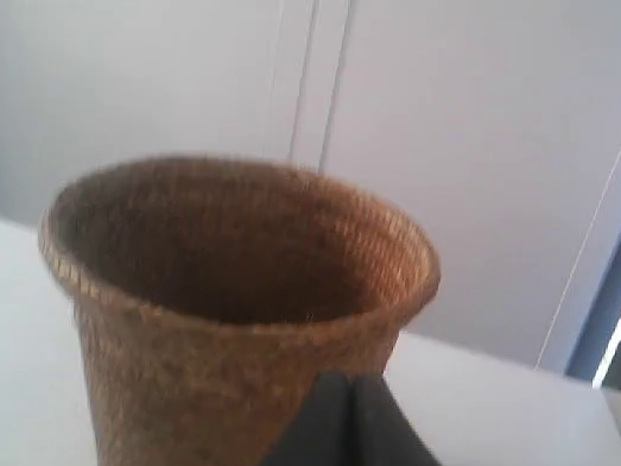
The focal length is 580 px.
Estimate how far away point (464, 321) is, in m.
1.110
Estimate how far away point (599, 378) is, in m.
1.055
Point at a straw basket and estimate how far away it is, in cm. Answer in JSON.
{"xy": [223, 279], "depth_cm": 53.6}
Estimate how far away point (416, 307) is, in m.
0.355
